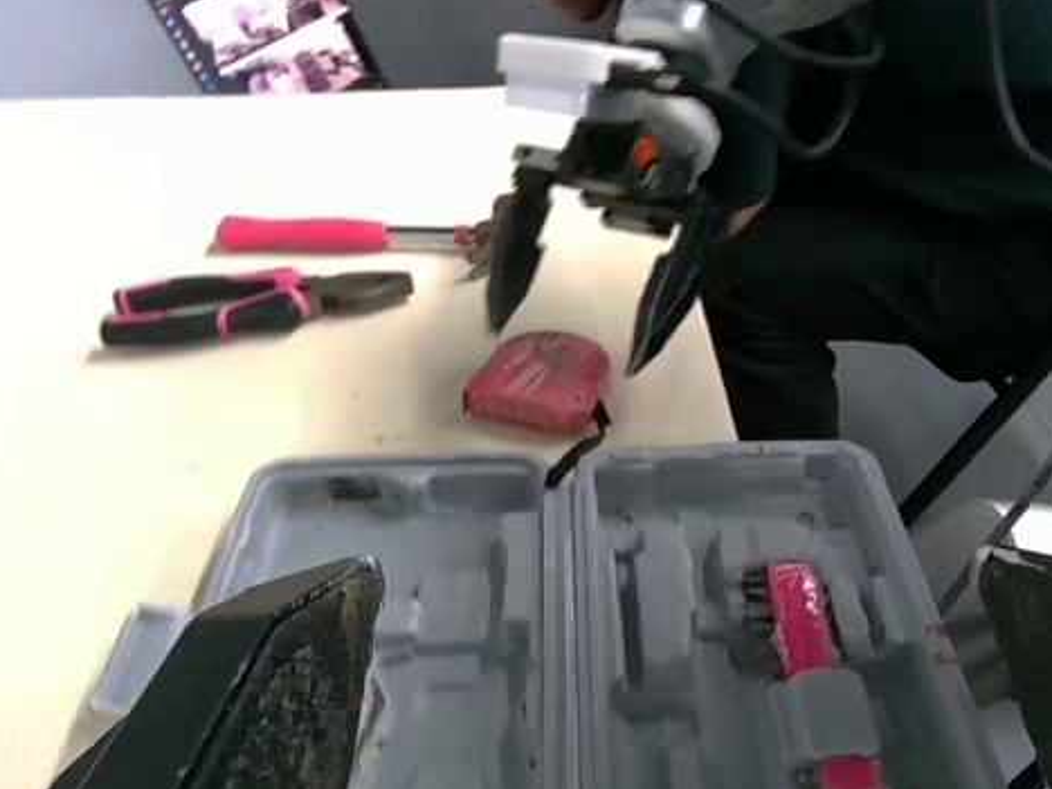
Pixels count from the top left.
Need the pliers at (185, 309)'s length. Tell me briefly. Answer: Roughly 147 mm at its longest.
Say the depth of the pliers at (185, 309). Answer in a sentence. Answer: The depth is 450 mm.
